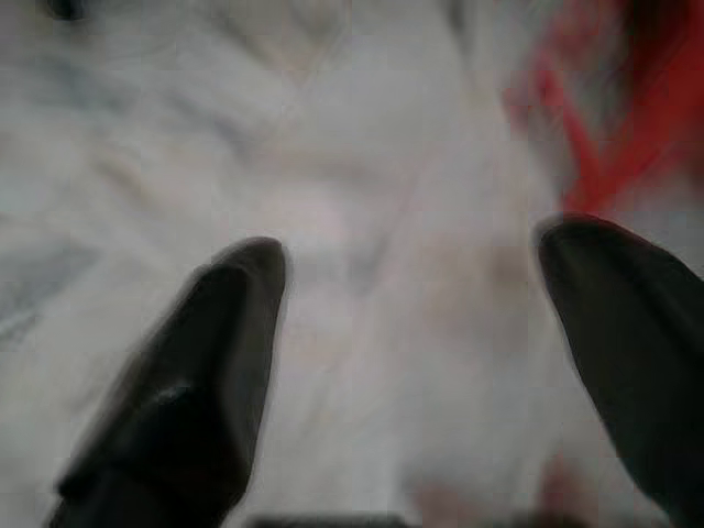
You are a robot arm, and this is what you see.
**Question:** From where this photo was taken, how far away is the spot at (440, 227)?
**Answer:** 83.7 centimeters.

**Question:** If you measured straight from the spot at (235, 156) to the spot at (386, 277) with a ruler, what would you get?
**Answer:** 37.9 centimeters.

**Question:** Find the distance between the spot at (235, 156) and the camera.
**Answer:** 86.9 centimeters.

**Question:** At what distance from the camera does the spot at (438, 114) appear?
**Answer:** 94.1 centimeters.

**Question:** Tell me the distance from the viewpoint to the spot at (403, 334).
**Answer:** 76.6 centimeters.

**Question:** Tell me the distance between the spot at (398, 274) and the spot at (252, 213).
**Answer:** 29.2 centimeters.

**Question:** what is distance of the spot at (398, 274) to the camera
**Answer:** 80.2 centimeters.

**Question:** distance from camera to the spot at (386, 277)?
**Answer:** 79.8 centimeters.

